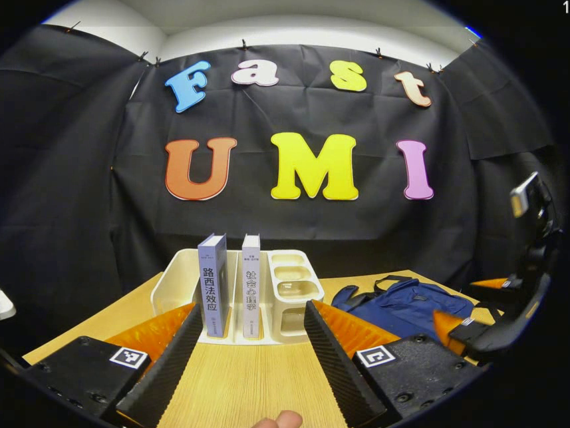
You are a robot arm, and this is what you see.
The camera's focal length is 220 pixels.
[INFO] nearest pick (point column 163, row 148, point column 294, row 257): Point column 294, row 257.
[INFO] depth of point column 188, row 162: 78.7 cm.
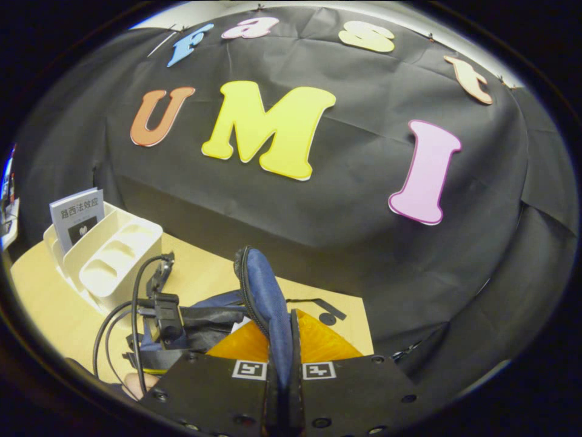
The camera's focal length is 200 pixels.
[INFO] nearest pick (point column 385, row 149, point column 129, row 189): Point column 385, row 149.
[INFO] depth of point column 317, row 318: 50.0 cm.
